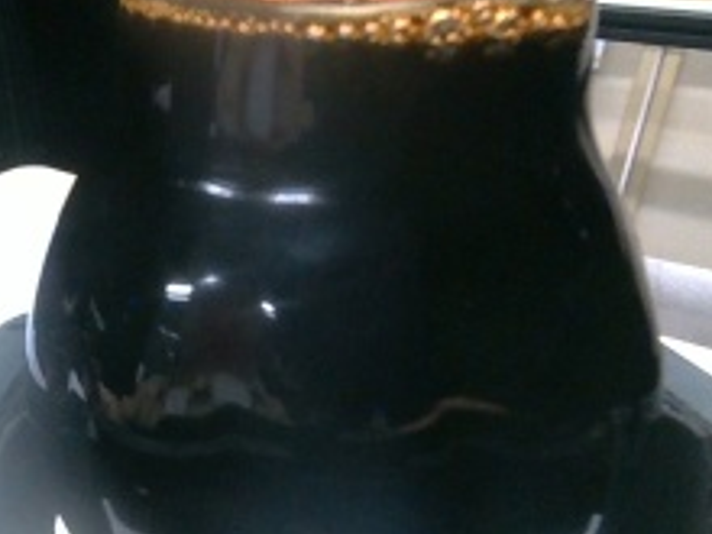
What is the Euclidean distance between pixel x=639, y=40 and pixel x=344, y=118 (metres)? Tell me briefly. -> The distance from pixel x=639, y=40 to pixel x=344, y=118 is 1.039 m.
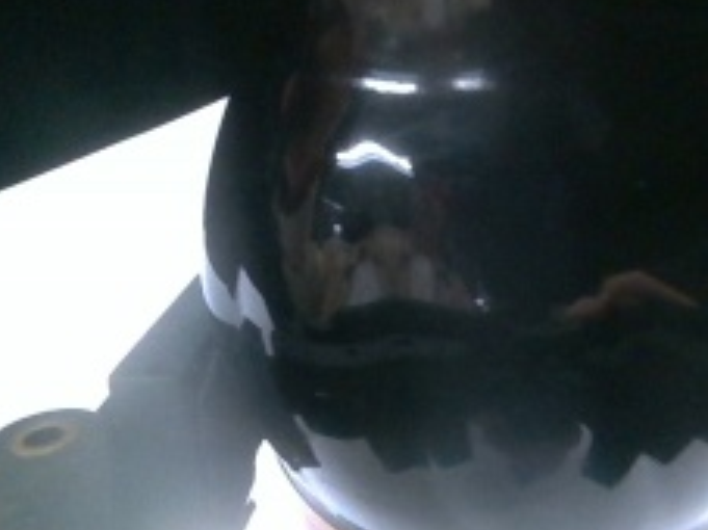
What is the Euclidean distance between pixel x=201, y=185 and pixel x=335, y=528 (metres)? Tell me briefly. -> The distance from pixel x=201, y=185 to pixel x=335, y=528 is 0.365 m.
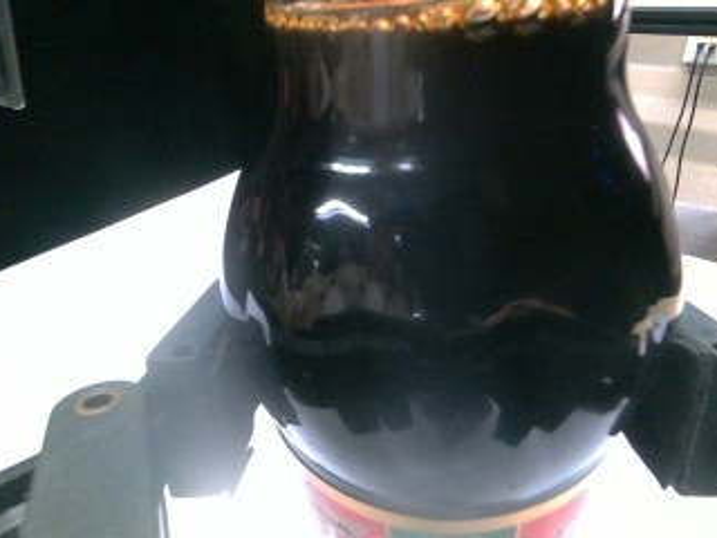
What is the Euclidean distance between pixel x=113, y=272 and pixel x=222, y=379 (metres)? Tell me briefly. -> The distance from pixel x=113, y=272 to pixel x=222, y=379 is 0.343 m.
